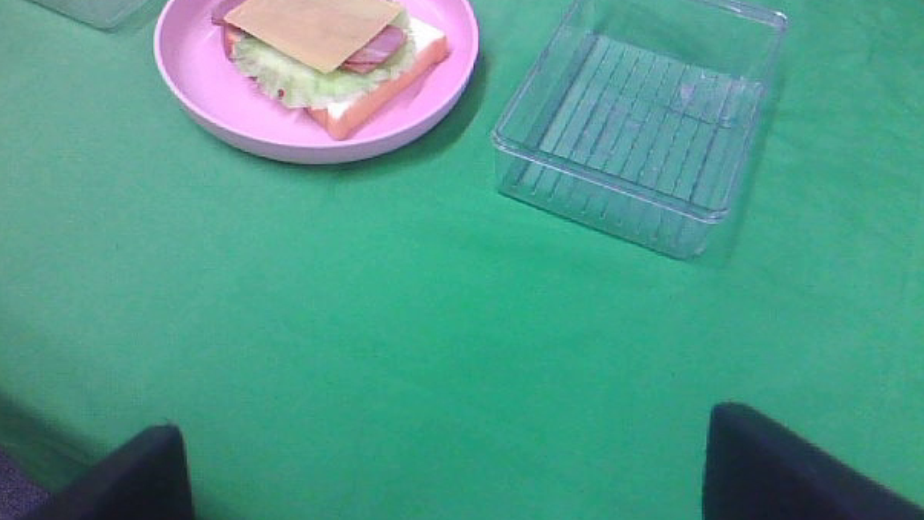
Operator: What side-to-side motion aligns the claw with the plate located at 207,85? Report lengths in centimeters. Use signs: + is right.
Robot: -13.7
Operator: The plate located at 207,85 — how far ahead of the fingertips along the approach axis? Report lengths in centimeters.
Robot: 40.0
Operator: Does pointing the jaws straight at the sandwich located at 330,49 require an upward or a downward shift in the gripper camera image?
Robot: up
Operator: Side of the sandwich located at 330,49 with respect to the end effector: left or right?
Robot: left
Operator: Would moving the gripper 80 centimetres in its pointing direction leave it still before the sandwich located at 330,49?
Robot: No.
